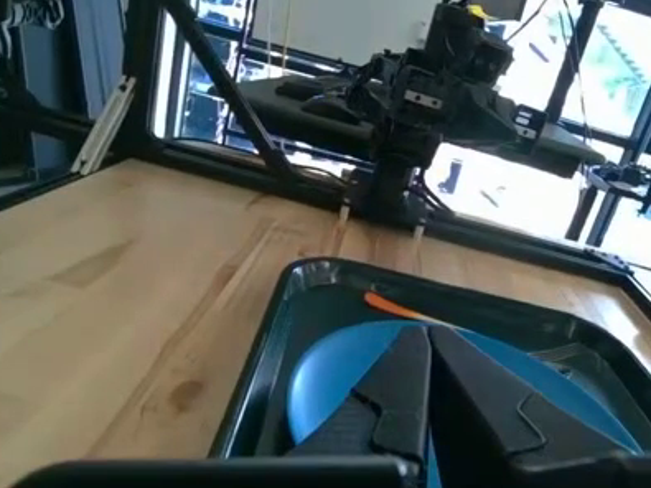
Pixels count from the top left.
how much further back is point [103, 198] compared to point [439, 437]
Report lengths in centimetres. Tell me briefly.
The front-to-back separation from point [439, 437] back to point [103, 198] is 55 cm.
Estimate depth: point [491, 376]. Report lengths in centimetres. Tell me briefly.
In this image, the depth of point [491, 376] is roughly 8 cm.
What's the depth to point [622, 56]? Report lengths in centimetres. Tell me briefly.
Point [622, 56] is at a depth of 341 cm.
